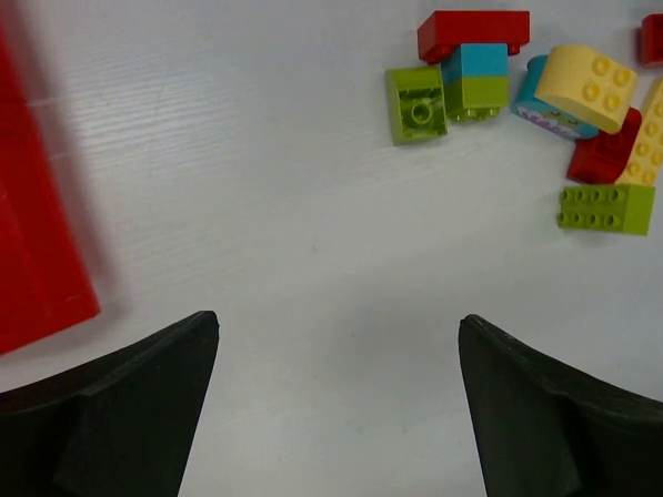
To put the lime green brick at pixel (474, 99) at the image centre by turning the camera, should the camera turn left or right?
right
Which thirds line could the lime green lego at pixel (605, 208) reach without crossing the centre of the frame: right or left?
right
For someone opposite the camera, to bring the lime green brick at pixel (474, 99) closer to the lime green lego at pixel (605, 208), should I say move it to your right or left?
left
